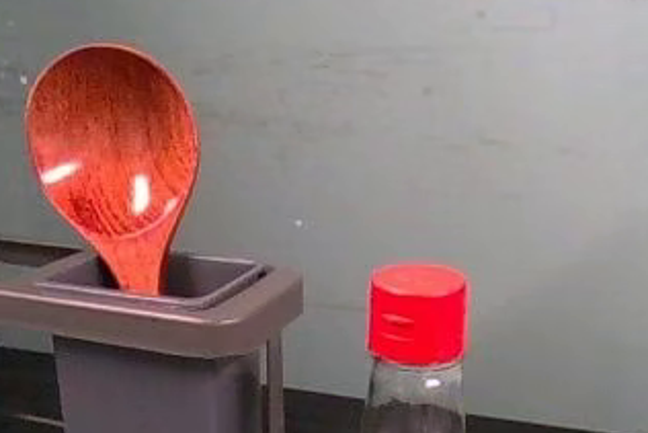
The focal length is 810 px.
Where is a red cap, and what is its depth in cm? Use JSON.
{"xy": [417, 298], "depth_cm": 22.4}
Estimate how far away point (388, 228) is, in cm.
82.7
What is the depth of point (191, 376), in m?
0.248
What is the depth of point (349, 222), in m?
0.838
